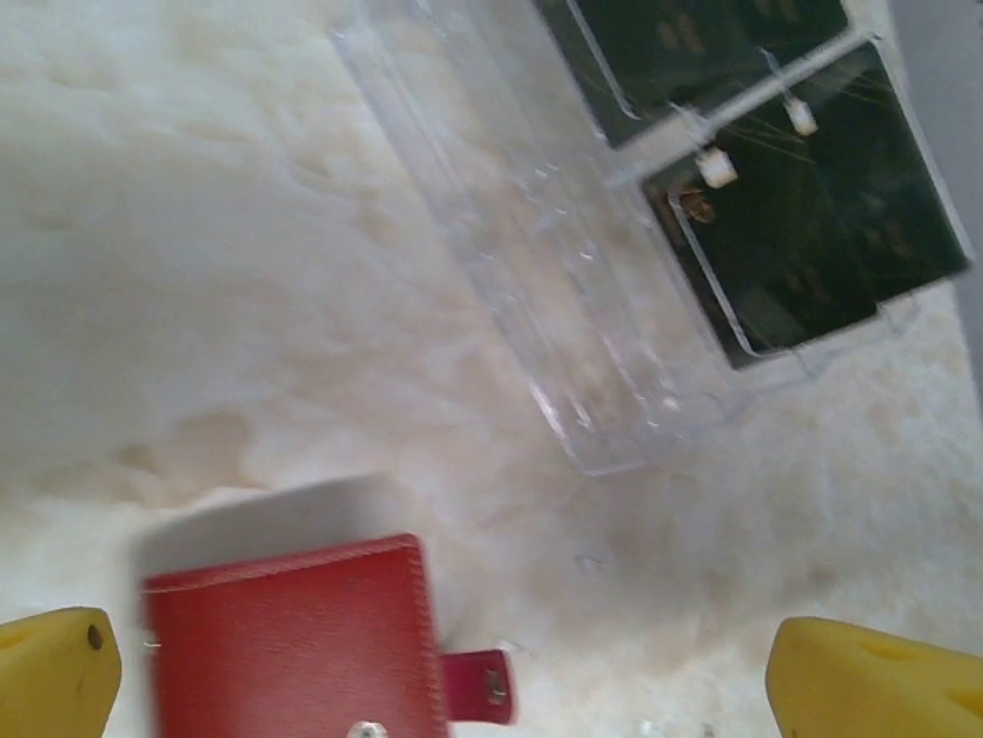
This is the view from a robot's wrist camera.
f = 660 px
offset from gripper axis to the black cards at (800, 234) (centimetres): right by 12.8, up by 2.5
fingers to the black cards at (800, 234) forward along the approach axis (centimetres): 16.9
